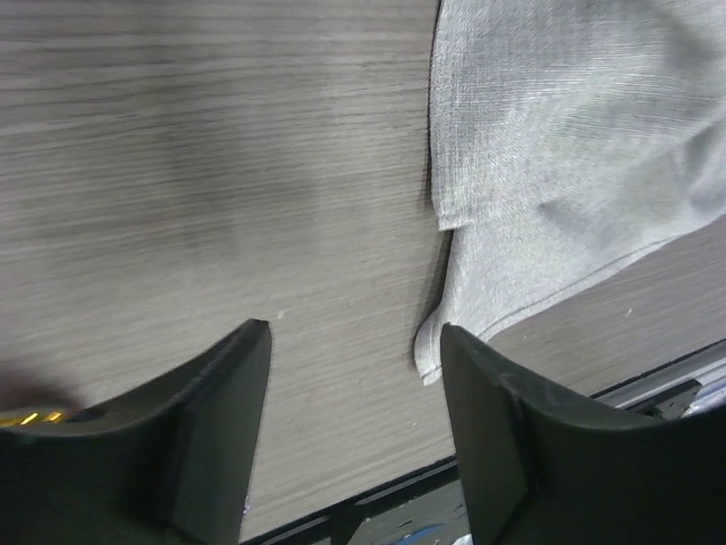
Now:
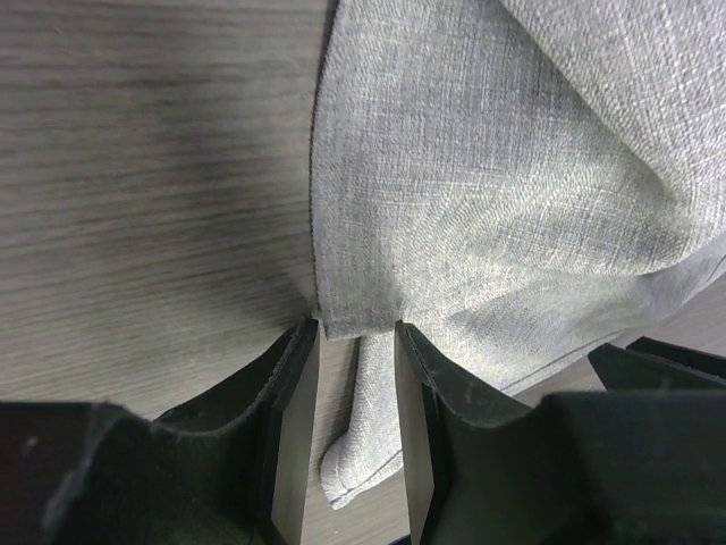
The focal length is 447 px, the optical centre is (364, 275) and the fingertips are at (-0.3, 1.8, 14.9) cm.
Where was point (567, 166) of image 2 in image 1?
[618, 57]
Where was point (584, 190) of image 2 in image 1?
[632, 76]
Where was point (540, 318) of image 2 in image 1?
[593, 217]
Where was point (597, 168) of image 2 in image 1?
[642, 56]
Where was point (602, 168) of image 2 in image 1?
[647, 56]
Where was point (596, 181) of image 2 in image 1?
[642, 67]
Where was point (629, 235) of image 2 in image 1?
[675, 107]
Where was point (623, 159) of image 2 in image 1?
[663, 46]
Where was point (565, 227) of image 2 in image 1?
[620, 109]
